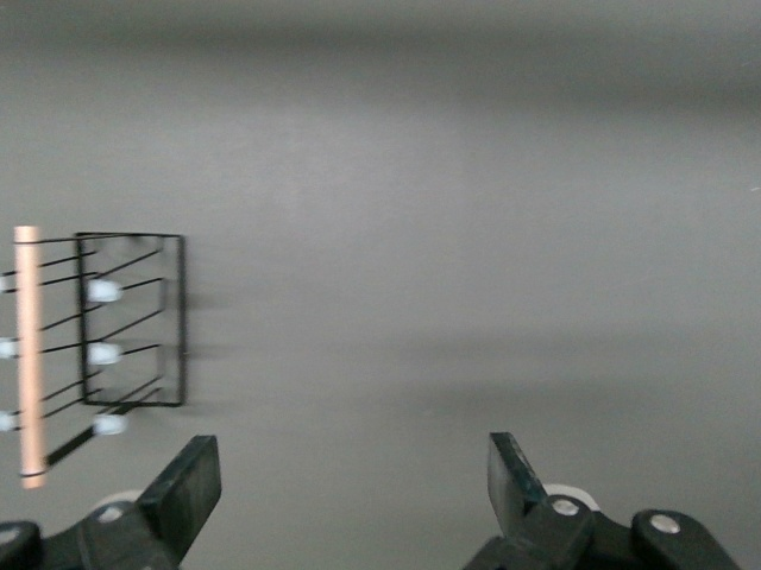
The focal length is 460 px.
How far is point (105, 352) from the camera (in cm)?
45.2
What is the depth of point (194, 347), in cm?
60.0
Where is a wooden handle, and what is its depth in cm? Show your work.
Position in the image: (27, 234)
Edge pixels: (27, 227), (33, 487)
Size in pixels = sqrt((33 - 27)^2 + (487 - 227)^2) = 260 px
Physical size: about 25.0 cm
Distance from the camera = focal length * physical size / size in pixels = 460 * 25.0 / 260 = 44.2 cm
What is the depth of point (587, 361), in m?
0.603
